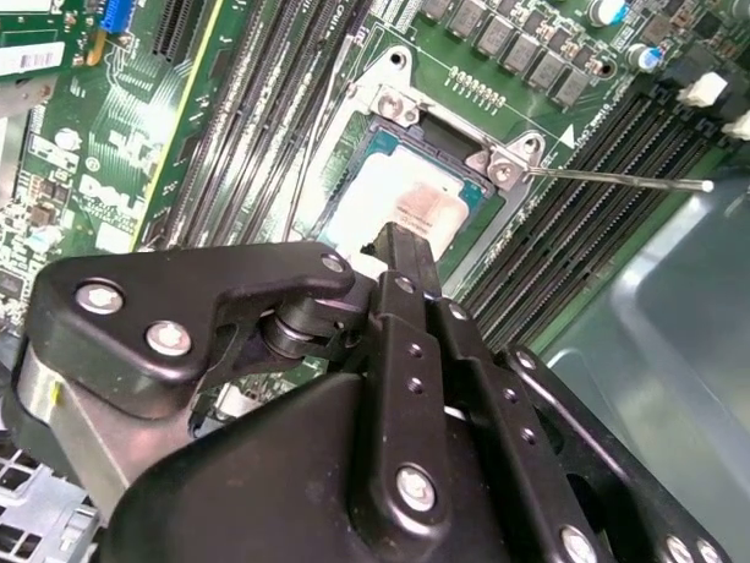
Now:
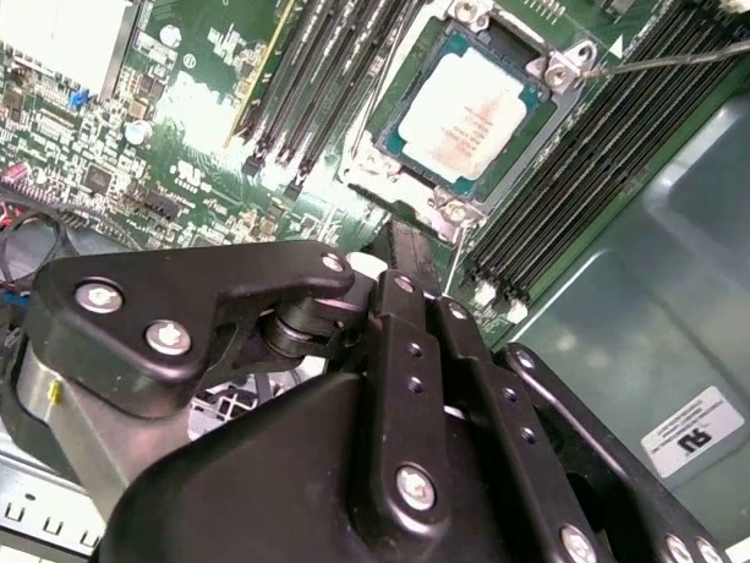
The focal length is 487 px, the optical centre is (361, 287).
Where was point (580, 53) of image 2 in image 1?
[527, 143]
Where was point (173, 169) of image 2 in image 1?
hidden
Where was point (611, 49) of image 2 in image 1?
[561, 139]
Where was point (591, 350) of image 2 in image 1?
hidden
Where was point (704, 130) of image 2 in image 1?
[673, 221]
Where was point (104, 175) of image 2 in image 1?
[15, 281]
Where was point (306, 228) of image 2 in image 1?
hidden
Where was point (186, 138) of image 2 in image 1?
[99, 242]
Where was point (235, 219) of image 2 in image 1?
hidden
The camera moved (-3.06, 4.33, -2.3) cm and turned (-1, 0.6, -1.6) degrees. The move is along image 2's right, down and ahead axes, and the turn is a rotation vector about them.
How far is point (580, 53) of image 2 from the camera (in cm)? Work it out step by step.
Match in image 1: (527, 143)
Lens distortion: small
Corrected for the turn = (527, 143) rotated by (1, -0.6, 1.6) degrees = (526, 139)
Disparity in y = 139 - 53 = 86 px
Pixels from centre = 139 - 287 = -148 px
Depth = (focal length · move down - pixels from centre · move ahead) / disparity = (487 · 4.33 - (-148) · (-2.3)) / 86 = (2108.71 - 340.4) / 86 = 1768.31 / 86 = 20.6 cm
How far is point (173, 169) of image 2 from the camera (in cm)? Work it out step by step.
Match in image 1: hidden, so can't triangulate
Depth ≈ 23.0 cm
